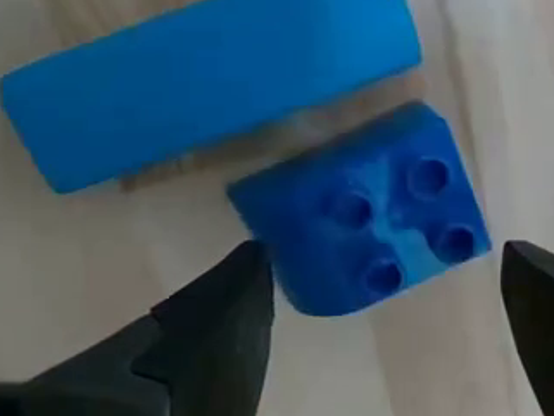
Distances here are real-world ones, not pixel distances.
Q1. Checking: how far is the point at (546, 80) from the point at (496, 190)?
A1. Close to 1.1 inches.

Q2. What's the length of the vector from the point at (402, 258) to the point at (126, 259)?
A2. Best guess: 2.5 inches.

Q3. Compute the depth of the point at (434, 213) in camera coordinates.
A3. Roughly 4.3 inches from the viewpoint.

Q4. Find out if the point at (421, 347) is farther than 2.7 inches from the camera
A4. Yep.

Q5. what is distance of the point at (126, 259) to the camera
A5. Close to 5.3 inches.

Q6. So how far away from us is the point at (472, 59) in this picture?
A6. 4.6 inches.

Q7. Measure the straight-line distance from the point at (421, 347) to the point at (434, 213).
A7. Around 2.1 inches.

Q8. Need depth of the point at (402, 258) from the camera.
A8. Looks like 4.3 inches.

